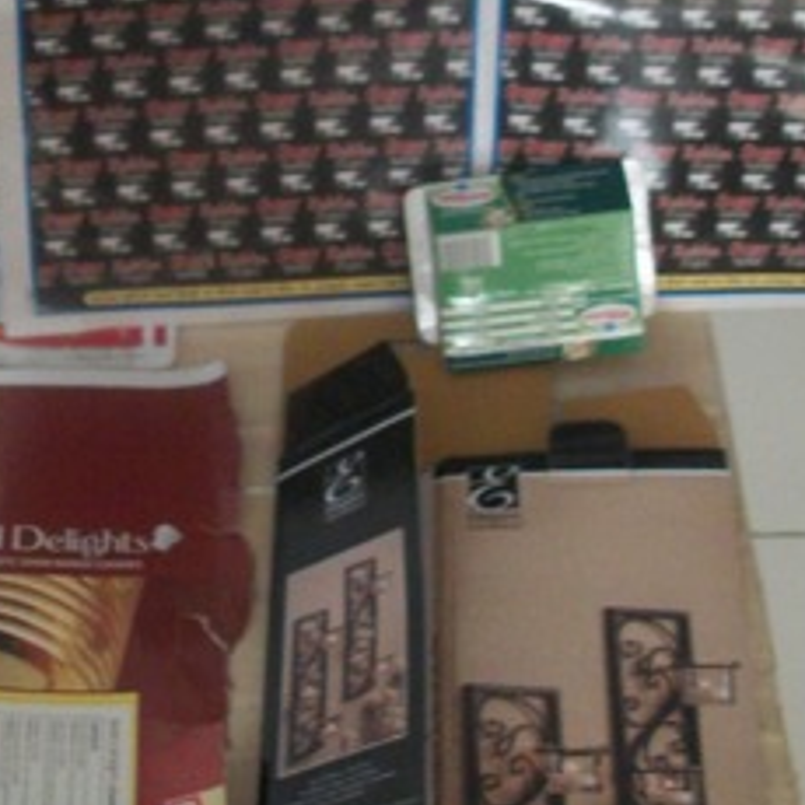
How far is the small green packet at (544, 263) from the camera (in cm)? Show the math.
Edge pixels: (408, 265), (655, 265)
Real span ≈ 13.3 cm
Span in pixels = 655 - 408 = 247 px
Focal length ≈ 2160 px
Depth = focal length · real span / span in pixels = 2160 · 13.3 / 247 = 116.3 cm
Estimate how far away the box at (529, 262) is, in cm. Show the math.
Edge pixels: (407, 259), (654, 259)
Real span ≈ 13.3 cm
Span in pixels = 654 - 407 = 247 px
Depth = focal length · real span / span in pixels = 2160 · 13.3 / 247 = 116.3 cm
